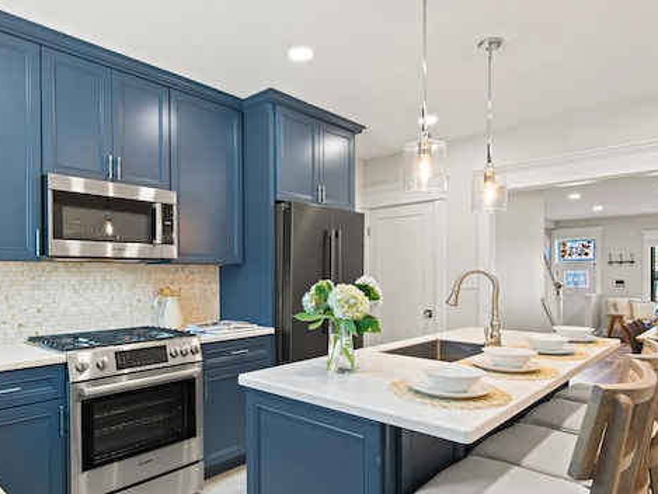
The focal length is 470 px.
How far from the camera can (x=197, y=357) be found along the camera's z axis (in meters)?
2.63

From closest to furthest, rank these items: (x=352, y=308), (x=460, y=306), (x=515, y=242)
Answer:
(x=352, y=308) → (x=460, y=306) → (x=515, y=242)

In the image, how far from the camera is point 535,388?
1633 millimetres

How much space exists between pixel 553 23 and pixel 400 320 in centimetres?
297

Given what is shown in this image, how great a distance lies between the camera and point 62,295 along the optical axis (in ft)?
8.91

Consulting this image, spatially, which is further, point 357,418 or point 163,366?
point 163,366

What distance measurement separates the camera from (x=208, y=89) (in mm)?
3180

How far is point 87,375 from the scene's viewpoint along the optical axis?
7.02 feet

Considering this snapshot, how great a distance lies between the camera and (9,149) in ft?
7.38

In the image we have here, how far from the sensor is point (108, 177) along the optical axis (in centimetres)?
264

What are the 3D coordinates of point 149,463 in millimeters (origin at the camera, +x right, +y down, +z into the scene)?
(-960, 1158, 2380)

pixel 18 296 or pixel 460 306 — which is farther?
pixel 460 306

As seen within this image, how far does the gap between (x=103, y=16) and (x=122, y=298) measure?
5.52 ft

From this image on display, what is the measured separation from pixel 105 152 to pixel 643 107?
3.67 meters

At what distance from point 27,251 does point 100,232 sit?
1.27ft

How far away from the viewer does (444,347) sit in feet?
9.15

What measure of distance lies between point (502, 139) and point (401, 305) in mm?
1771

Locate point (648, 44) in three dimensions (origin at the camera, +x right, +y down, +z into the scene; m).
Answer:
(1.72, -1.09, 2.79)

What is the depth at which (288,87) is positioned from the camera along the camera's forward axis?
3230 millimetres

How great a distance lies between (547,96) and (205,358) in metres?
2.94

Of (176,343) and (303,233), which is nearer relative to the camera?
(176,343)

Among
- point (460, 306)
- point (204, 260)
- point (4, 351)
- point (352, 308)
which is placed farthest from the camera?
point (460, 306)

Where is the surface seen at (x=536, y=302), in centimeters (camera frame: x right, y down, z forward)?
(275, 76, 659)
